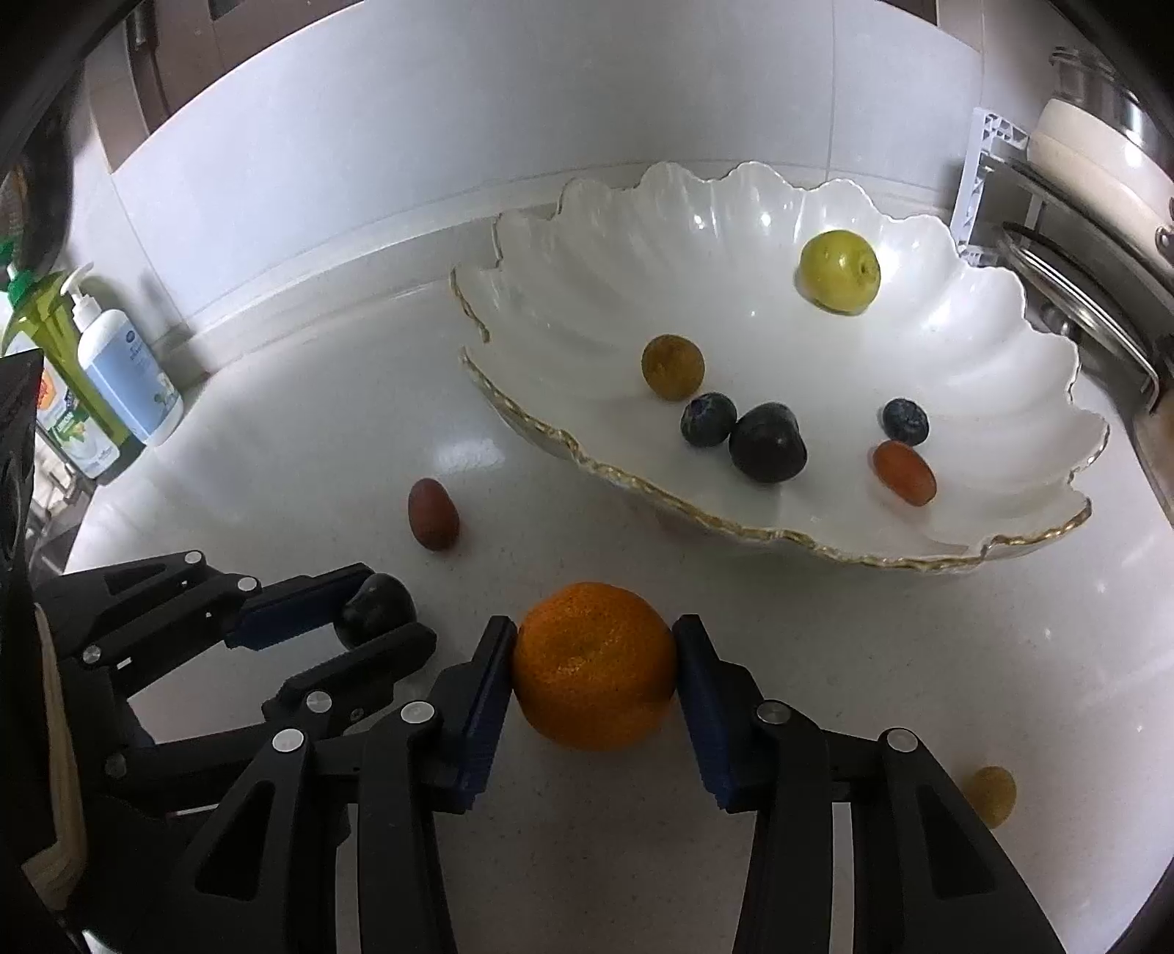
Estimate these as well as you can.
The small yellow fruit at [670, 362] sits 172 millimetres from the camera.
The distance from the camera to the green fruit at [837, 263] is 192 millimetres.
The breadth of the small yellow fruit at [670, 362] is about 26 millimetres.
